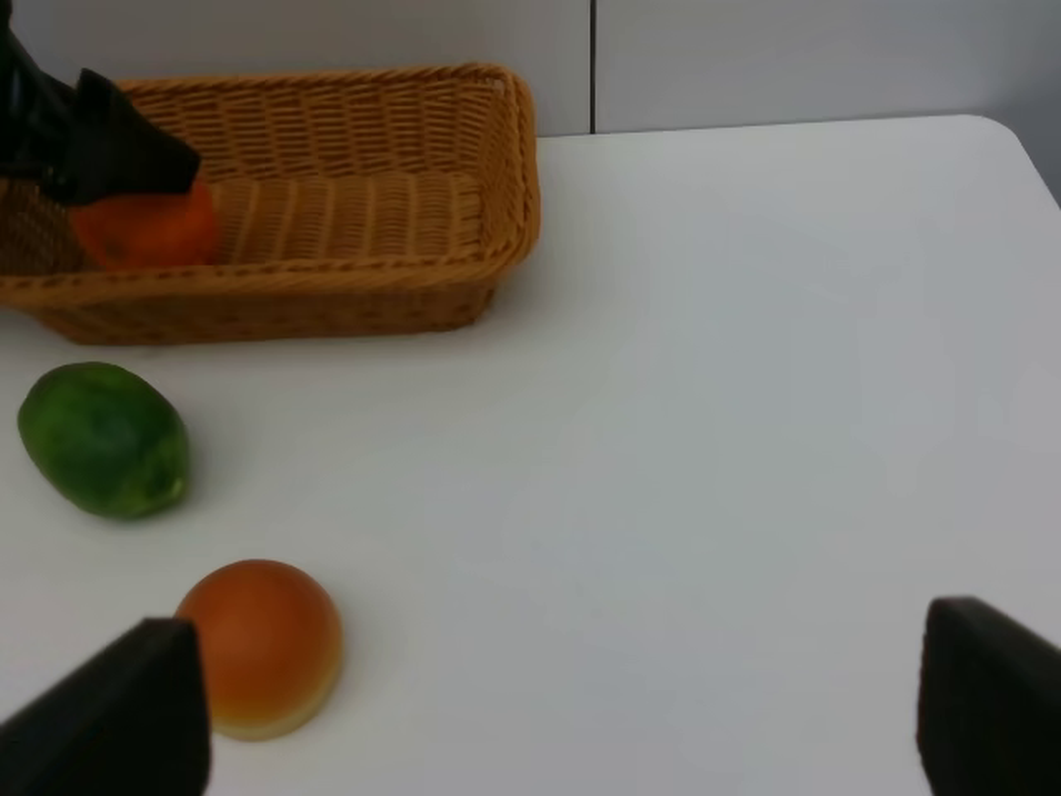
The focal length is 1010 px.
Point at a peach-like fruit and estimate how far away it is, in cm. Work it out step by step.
Pixel: (261, 645)
Edges: (240, 560), (296, 729)
Size in the image = sqrt((296 - 240)^2 + (729 - 560)^2) = 178 px
Real size: about 6.9 cm
Distance from the camera = focal length * real size / size in the image = 1010 * 6.9 / 178 = 39.2 cm
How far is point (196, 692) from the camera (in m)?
0.12
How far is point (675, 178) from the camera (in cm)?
64.6
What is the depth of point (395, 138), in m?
0.65
